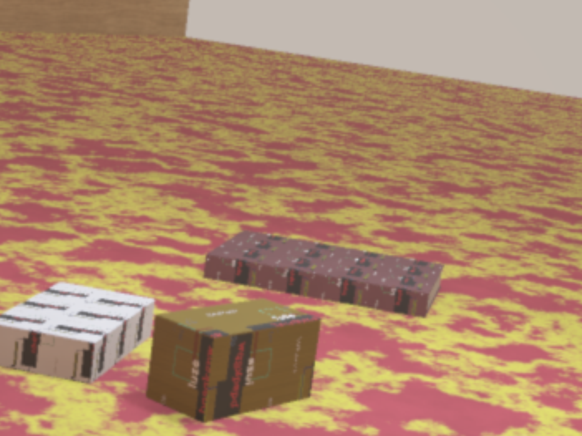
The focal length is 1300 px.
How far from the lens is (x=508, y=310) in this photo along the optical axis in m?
1.47

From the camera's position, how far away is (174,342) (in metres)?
0.98

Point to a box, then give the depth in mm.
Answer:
(68, 332), 1032 mm

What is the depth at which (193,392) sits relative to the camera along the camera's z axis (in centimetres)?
97.5

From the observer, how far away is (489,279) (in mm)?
1622

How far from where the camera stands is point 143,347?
1.14 metres
